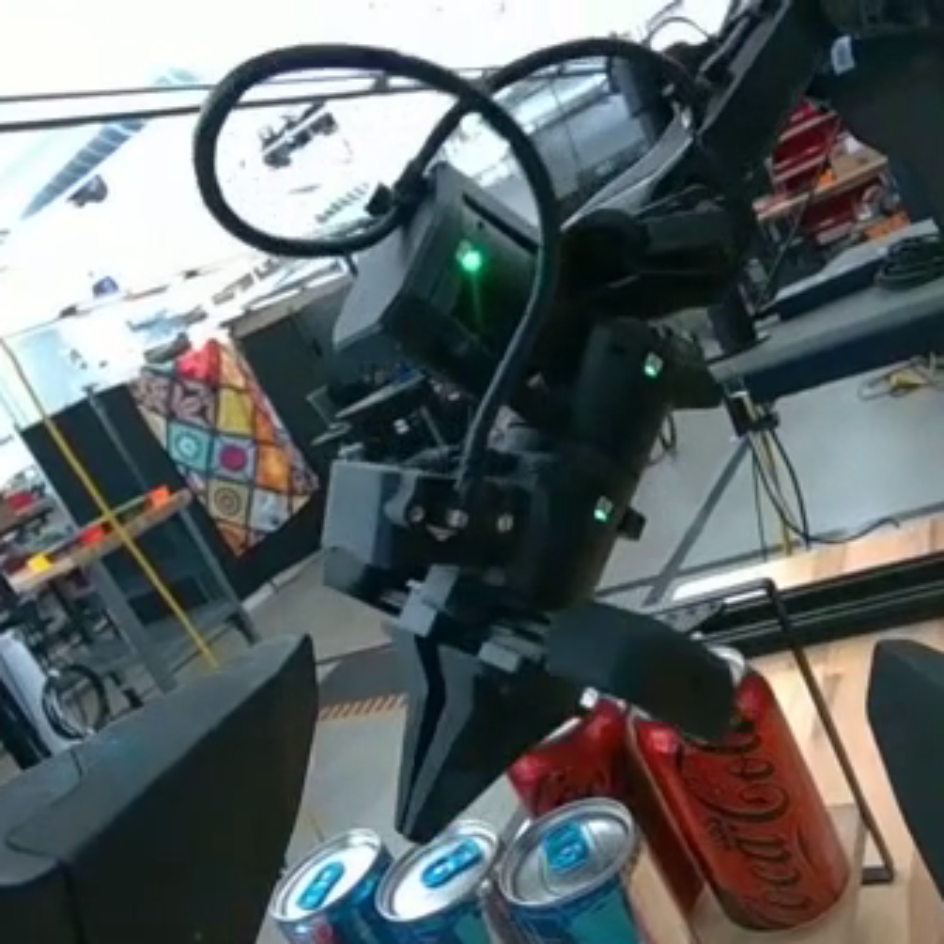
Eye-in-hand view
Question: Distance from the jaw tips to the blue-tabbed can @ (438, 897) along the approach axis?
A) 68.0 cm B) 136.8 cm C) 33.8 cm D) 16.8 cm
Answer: D)

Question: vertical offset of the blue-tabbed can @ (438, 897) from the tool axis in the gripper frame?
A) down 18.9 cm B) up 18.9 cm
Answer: A)

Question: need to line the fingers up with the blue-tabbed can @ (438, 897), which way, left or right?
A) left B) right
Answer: A)

